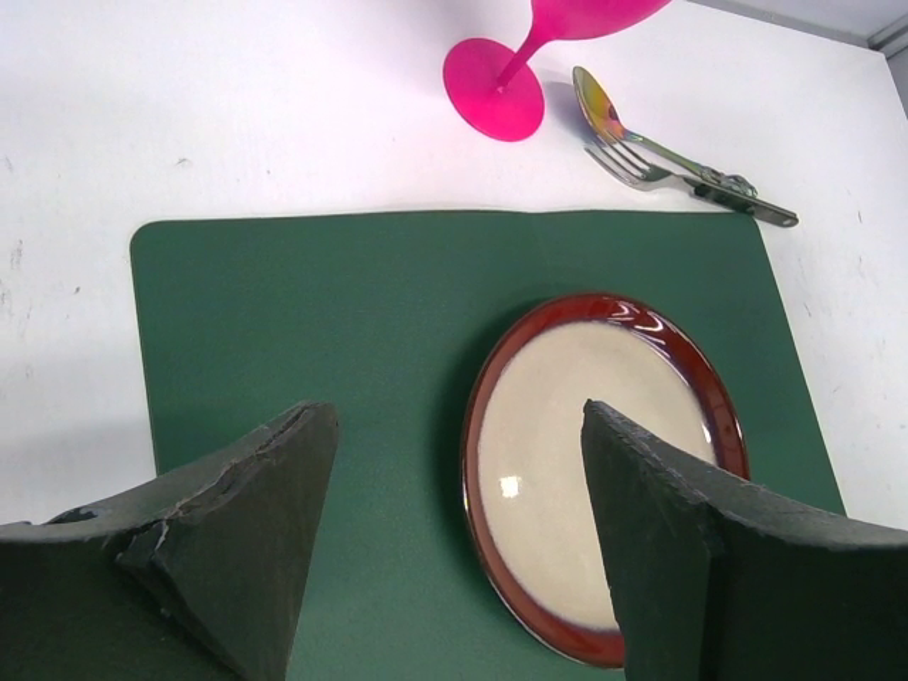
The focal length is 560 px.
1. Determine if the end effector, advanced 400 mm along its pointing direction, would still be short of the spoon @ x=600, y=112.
no
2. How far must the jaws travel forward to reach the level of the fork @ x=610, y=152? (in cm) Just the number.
28.2
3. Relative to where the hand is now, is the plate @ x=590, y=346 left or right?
right
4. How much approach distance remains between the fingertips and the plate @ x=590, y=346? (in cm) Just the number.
13.2
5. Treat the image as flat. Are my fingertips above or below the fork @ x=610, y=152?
below
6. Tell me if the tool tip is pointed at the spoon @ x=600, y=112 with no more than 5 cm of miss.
no
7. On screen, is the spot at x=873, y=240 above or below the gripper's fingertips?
above
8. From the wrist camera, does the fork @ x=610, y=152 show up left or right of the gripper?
right
